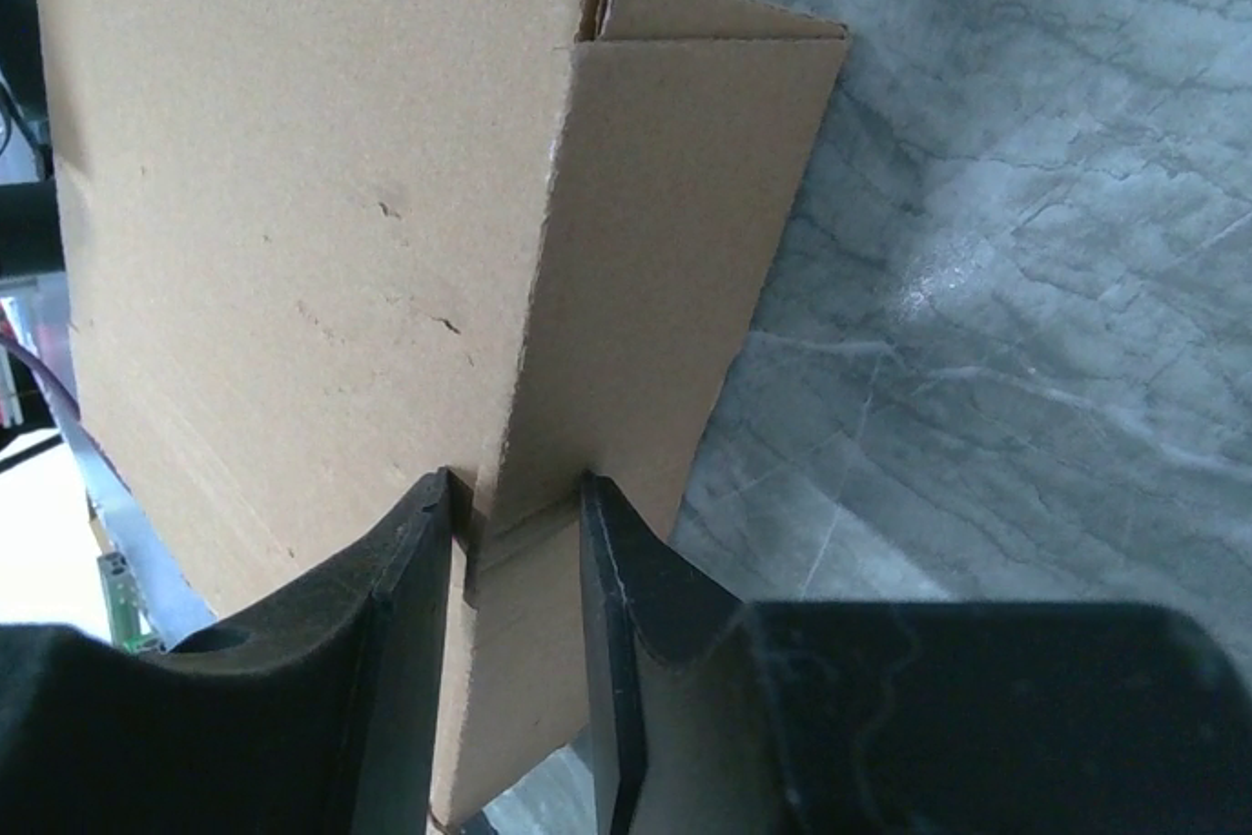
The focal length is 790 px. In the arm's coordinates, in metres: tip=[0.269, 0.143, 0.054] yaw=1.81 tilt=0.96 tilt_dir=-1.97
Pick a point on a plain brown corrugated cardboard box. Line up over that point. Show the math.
Plain brown corrugated cardboard box: pixel (429, 174)
Spot straight below the gripper: (686, 427)
Error right in the picture ≈ -0.004 m
Error up in the picture ≈ 0.059 m
Picture right, in the arm's axes = (cos(yaw), sin(yaw)) = (cos(1.81), sin(1.81)) = (-0.237, 0.972)
Picture up, in the arm's axes = (-sin(yaw), cos(yaw)) = (-0.972, -0.237)
Move = error right × picture right + error up × picture up = -0.004 × (-0.237, 0.972) + 0.059 × (-0.972, -0.237) = (-0.056, -0.018) m
Target = tip + move = (0.269, 0.143) + (-0.056, -0.018) = (0.213, 0.125) m
Length of the move = √((-0.056)² + (-0.018)²) = 0.059 m
Lined up before moving (within 0.02 m)? 0.059 ≥ 0.02, so no
